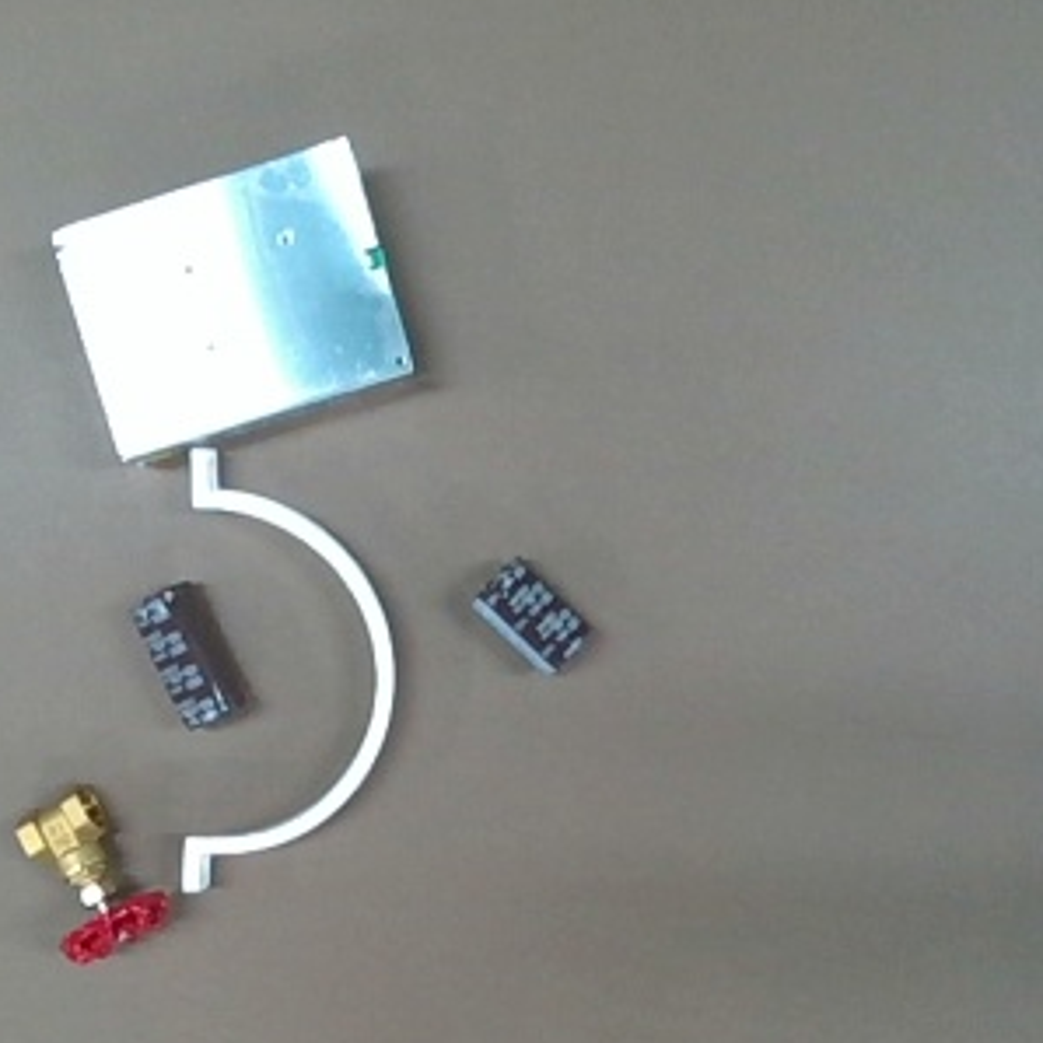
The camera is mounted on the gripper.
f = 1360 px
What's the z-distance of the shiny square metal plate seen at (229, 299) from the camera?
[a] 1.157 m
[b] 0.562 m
b
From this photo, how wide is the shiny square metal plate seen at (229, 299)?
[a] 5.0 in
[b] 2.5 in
a
